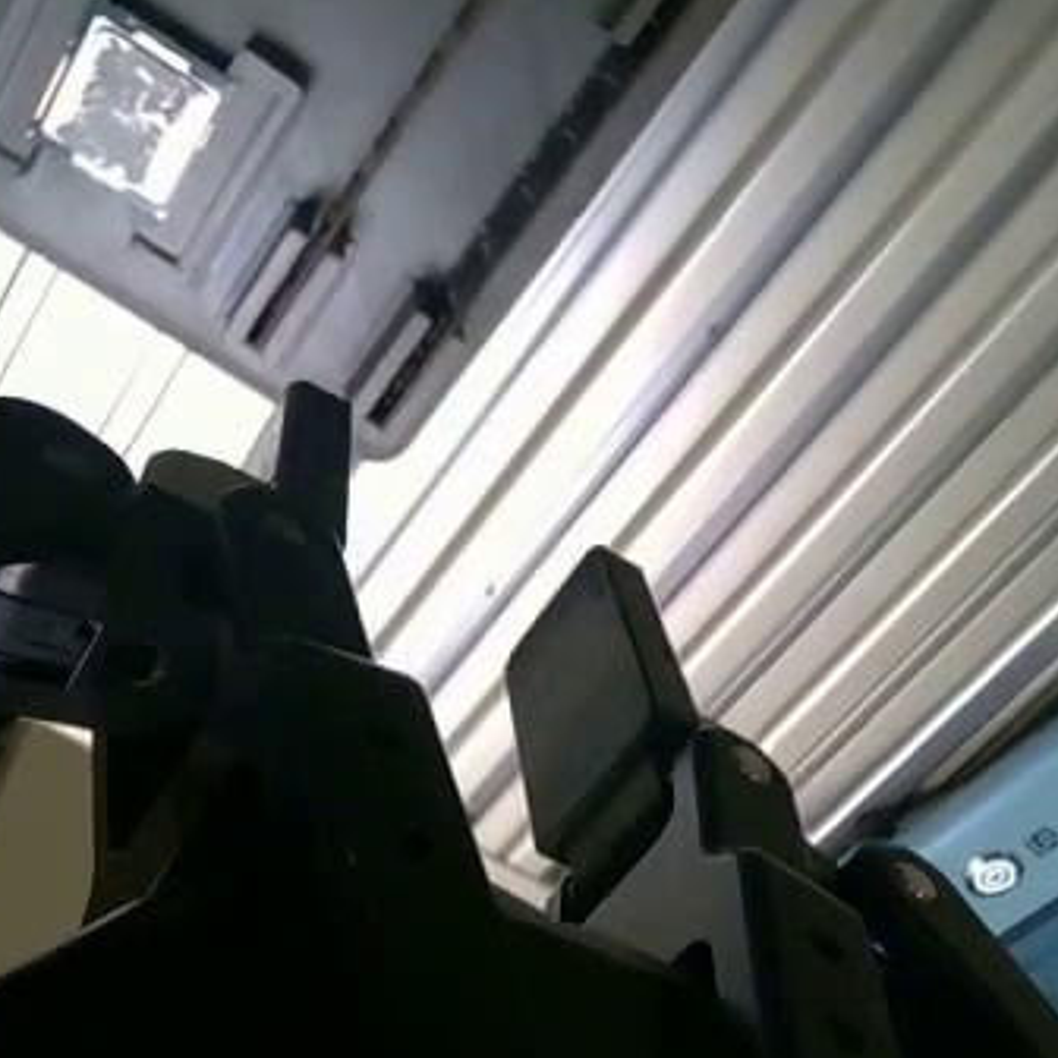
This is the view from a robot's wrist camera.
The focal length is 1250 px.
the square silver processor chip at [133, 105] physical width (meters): 0.034
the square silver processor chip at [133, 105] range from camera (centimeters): 28.7
